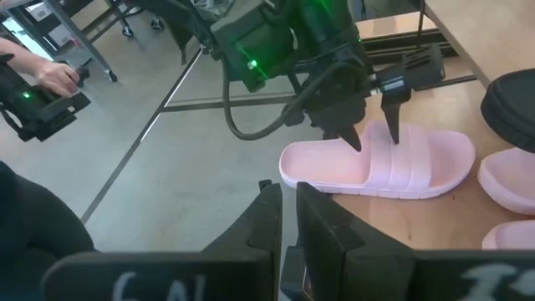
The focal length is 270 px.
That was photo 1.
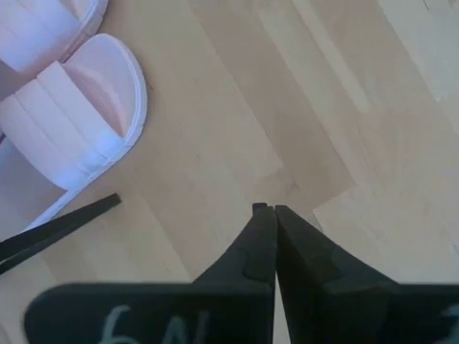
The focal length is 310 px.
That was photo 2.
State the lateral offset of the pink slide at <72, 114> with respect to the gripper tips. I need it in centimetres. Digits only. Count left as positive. 16.7
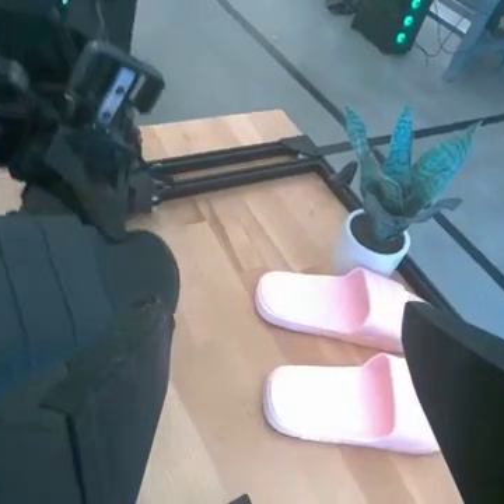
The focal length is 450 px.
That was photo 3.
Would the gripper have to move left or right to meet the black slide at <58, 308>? left
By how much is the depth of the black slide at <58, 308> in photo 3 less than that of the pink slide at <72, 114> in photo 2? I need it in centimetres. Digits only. 5.6
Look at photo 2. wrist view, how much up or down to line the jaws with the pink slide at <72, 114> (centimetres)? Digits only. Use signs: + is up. 0.7
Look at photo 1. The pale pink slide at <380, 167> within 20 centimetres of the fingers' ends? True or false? False
